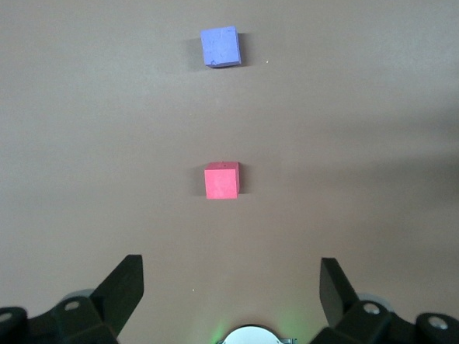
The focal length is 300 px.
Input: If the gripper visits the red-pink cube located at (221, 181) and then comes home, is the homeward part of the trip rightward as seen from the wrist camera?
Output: Yes.
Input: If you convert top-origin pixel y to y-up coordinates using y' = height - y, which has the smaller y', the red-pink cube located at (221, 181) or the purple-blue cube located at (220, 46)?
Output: The red-pink cube.
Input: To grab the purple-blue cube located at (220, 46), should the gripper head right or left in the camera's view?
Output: Left.
